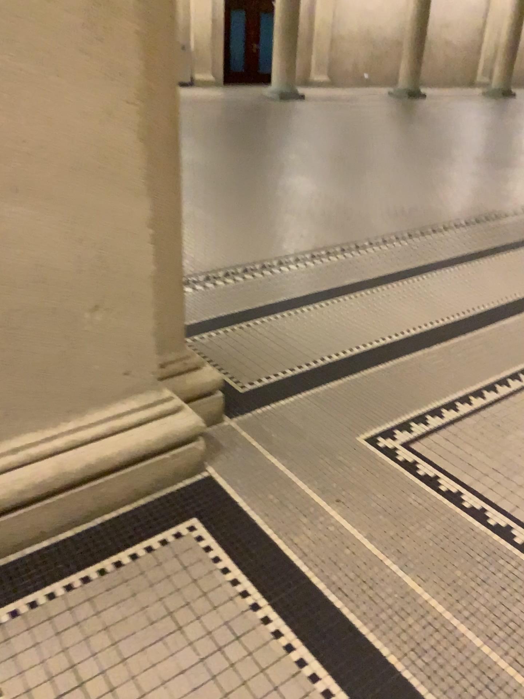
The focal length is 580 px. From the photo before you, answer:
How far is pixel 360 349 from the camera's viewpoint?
243 cm

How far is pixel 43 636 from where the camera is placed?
121 cm

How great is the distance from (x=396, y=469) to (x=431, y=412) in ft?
1.20

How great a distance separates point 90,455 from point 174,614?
435mm

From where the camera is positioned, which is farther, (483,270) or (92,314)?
(483,270)

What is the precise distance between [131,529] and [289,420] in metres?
0.67

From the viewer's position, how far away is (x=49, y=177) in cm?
120

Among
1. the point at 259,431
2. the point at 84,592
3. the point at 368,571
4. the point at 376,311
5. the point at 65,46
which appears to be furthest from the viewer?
the point at 376,311

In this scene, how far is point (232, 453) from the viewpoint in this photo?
1.77 metres

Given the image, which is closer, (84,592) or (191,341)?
(84,592)

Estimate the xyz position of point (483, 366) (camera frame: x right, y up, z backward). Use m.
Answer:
(0.89, -0.10, -2.34)

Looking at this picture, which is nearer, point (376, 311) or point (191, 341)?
point (191, 341)

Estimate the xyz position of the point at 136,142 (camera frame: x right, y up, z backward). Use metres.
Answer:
(-0.28, 0.44, -1.29)

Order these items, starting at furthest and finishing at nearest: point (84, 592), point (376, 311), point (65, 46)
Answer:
point (376, 311)
point (84, 592)
point (65, 46)

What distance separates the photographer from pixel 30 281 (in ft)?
4.14

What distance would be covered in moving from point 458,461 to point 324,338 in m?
0.88

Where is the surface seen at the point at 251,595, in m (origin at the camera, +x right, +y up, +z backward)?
(-0.02, -0.57, -1.32)

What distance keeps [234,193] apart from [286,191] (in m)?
0.44

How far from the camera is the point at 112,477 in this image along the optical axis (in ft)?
4.95

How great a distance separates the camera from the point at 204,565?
4.55 feet

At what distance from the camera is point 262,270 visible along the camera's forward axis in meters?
3.26

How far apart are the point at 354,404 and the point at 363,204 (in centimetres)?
285

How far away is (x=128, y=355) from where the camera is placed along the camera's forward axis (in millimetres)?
1495
